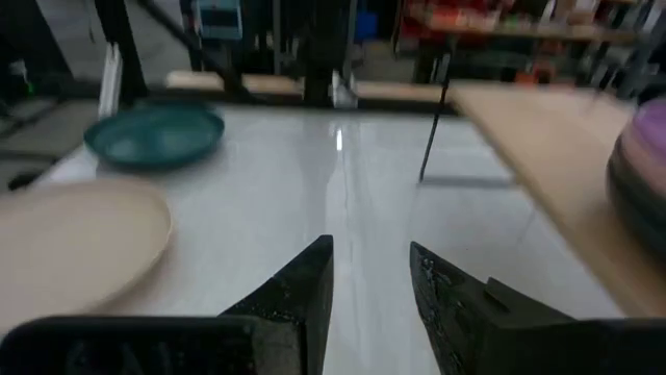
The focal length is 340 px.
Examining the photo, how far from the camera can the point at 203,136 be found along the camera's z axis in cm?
53.2

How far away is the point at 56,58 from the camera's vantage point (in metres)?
2.76

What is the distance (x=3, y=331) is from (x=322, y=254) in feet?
1.06

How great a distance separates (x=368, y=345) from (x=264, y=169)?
291mm

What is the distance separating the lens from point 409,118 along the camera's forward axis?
673 mm

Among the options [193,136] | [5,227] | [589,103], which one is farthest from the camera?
[193,136]

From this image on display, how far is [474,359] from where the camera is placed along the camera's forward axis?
65 mm

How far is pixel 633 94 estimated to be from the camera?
10.070 feet

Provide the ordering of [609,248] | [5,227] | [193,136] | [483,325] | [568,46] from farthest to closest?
[568,46] > [193,136] > [5,227] > [609,248] > [483,325]

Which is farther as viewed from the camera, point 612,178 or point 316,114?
point 316,114

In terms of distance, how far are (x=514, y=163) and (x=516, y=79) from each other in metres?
2.97

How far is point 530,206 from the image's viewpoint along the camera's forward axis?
463 mm

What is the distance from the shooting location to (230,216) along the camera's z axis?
40.4cm

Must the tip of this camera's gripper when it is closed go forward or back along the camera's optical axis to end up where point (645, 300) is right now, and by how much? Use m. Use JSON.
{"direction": "forward", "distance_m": 0.052}

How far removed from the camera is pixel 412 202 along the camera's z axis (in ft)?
1.48

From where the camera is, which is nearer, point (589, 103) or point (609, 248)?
point (609, 248)

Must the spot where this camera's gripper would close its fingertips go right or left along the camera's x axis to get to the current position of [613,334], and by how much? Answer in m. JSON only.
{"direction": "right", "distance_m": 0.019}

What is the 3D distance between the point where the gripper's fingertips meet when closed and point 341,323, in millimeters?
218

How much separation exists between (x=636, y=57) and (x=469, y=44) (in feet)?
4.86

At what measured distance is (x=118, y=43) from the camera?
58.7 cm

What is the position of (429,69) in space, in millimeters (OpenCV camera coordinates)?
(785, -986, 2766)

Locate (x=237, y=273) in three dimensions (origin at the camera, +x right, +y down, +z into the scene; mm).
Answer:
(-97, 85, 337)

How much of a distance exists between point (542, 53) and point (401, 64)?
1.35 metres

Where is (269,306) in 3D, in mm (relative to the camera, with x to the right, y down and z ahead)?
(-12, 22, 62)

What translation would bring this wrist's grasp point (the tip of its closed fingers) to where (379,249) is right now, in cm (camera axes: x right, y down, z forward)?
(4.0, 4.9, 26.9)

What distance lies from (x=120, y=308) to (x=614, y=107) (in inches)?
21.68

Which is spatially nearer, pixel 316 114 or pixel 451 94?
pixel 451 94
